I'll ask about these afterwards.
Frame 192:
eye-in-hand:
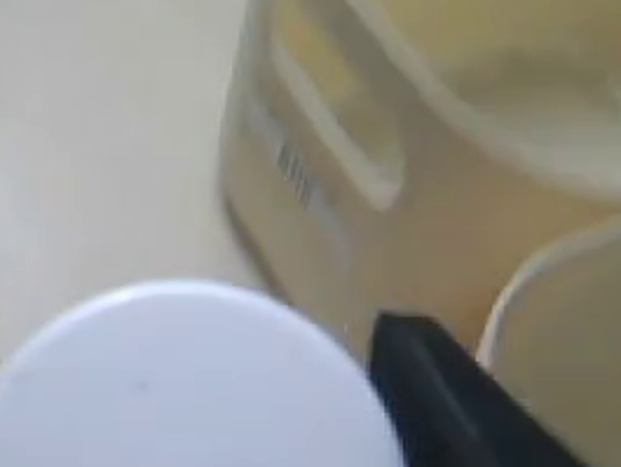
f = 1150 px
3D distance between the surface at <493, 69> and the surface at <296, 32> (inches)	7
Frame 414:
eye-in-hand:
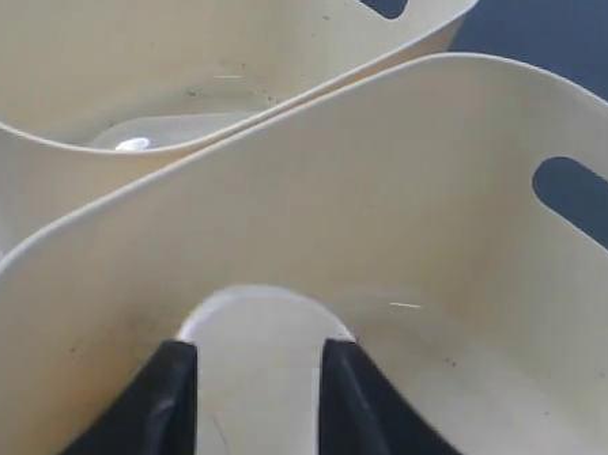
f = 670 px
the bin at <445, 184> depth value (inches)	12
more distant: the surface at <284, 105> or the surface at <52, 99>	surface at <52, 99>
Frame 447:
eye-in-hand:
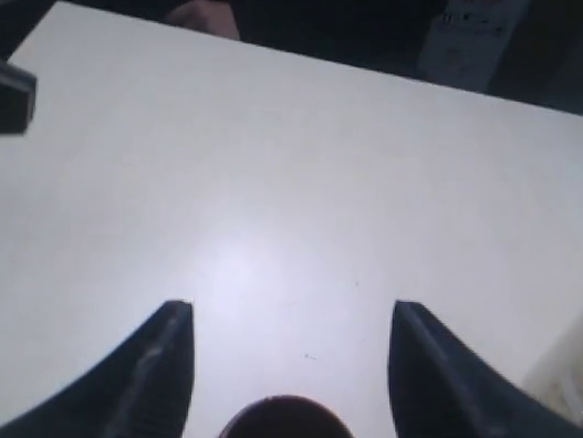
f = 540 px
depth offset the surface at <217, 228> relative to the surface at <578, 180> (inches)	-6
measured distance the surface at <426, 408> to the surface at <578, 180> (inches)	22
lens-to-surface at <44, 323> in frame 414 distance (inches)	7
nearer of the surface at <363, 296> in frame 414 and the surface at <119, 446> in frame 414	surface at <119, 446> in frame 414
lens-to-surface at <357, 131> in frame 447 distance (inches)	22
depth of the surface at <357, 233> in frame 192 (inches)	15
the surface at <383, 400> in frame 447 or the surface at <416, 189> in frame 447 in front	surface at <383, 400> in frame 447
